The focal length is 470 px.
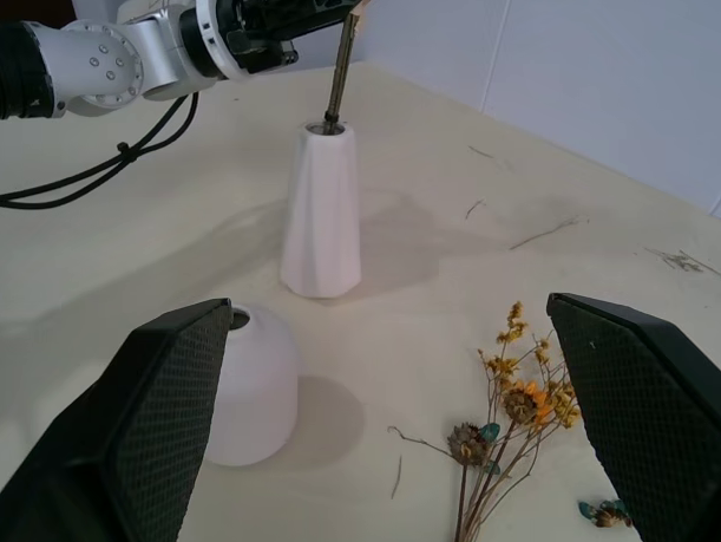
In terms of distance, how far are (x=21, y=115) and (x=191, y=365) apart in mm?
300

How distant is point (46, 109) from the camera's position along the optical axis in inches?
11.38

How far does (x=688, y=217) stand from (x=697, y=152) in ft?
0.284

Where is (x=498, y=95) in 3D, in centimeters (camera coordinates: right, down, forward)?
(23.6, -30.1, 79.3)

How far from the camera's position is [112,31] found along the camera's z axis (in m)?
0.315

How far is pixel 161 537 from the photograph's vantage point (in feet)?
0.219

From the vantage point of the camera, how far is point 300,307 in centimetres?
40.6

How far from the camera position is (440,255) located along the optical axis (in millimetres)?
485

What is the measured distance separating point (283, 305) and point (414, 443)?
163 millimetres

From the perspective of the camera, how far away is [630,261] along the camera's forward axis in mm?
513

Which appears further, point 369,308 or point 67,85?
point 369,308

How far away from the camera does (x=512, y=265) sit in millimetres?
484

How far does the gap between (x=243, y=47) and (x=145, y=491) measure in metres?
0.316

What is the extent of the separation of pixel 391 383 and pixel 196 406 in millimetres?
281

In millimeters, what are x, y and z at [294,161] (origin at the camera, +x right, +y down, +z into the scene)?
(-51, -85, 361)

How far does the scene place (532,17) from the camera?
70.3 centimetres

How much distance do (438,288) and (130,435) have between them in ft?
1.305

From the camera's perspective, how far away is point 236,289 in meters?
0.413

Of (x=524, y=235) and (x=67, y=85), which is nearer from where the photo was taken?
(x=67, y=85)

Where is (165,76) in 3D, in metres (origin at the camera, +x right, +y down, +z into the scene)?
(-0.142, -0.142, 0.336)

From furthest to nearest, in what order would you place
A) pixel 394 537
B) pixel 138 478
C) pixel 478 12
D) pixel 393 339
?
pixel 478 12 → pixel 393 339 → pixel 394 537 → pixel 138 478

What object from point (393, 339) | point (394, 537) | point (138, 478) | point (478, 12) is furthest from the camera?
point (478, 12)

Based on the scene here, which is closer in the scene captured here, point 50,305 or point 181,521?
point 181,521
